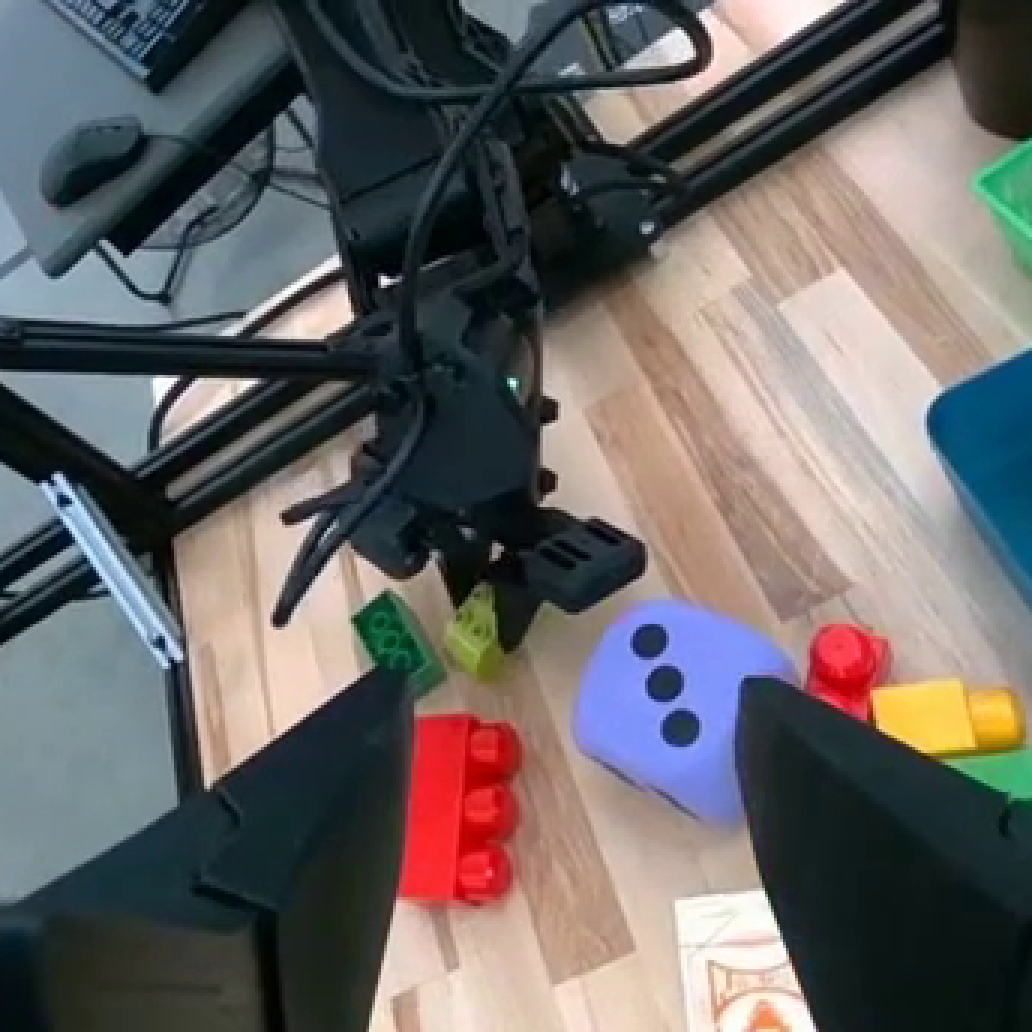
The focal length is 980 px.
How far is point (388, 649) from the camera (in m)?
0.57
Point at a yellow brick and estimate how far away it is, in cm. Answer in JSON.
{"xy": [946, 718], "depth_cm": 41.0}
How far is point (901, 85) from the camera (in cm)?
61.1
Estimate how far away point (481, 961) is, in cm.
48.8
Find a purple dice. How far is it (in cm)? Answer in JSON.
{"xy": [673, 661], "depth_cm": 42.6}
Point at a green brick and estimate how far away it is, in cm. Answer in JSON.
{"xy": [394, 640], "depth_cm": 57.5}
